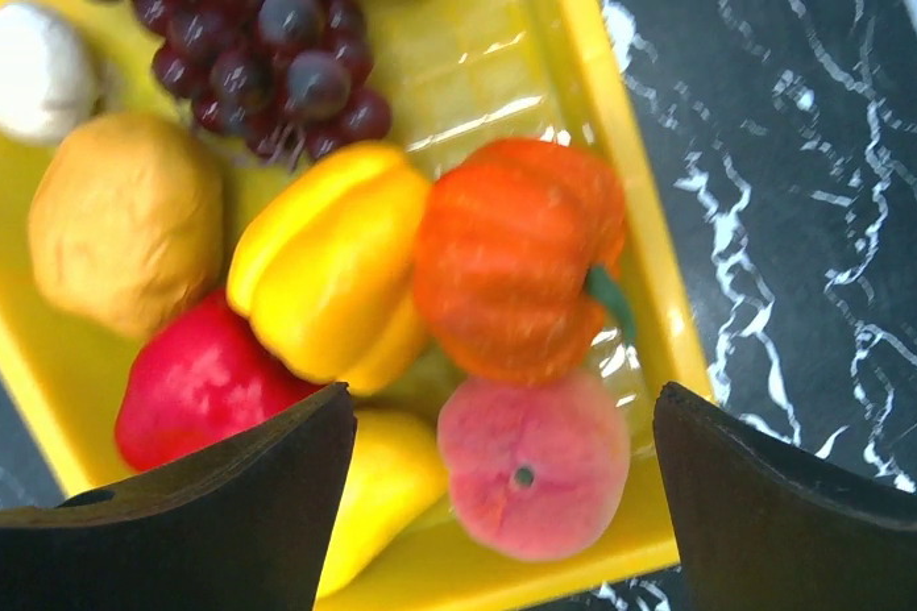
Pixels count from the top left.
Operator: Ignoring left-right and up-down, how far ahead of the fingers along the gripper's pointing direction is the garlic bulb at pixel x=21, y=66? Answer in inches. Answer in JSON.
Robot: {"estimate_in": 4.9}
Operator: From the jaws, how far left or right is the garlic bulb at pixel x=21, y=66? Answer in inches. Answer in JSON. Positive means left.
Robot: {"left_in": 6.8}
